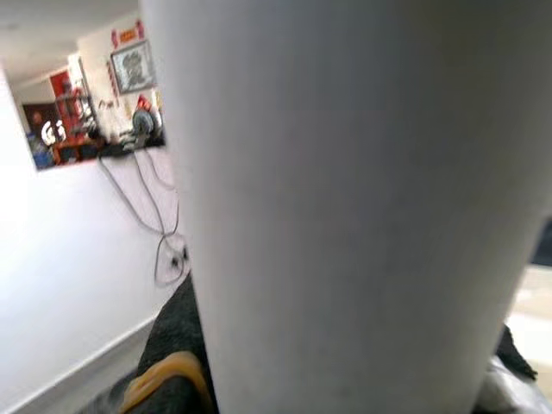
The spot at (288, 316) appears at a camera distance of 2.2 in.
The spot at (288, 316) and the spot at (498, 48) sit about 1.9 in from each other.
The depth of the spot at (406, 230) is 1.9 in.
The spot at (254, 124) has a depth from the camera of 1.9 in.
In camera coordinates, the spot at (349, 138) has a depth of 1.8 in.
